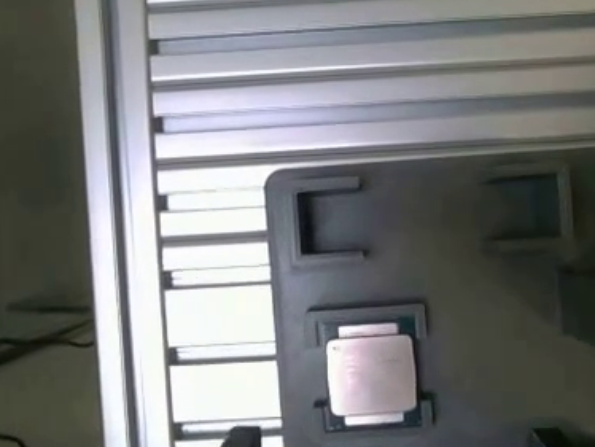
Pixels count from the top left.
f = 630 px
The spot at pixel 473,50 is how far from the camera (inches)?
The depth is 12.4 inches.

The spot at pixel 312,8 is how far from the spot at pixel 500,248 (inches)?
Roughly 6.0 inches.

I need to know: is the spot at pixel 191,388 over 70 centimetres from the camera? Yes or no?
no

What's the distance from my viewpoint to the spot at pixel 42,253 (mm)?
1183 millimetres.

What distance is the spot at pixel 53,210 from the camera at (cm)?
I'd say 118.1 centimetres.

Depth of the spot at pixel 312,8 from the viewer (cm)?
Around 32.1 centimetres.

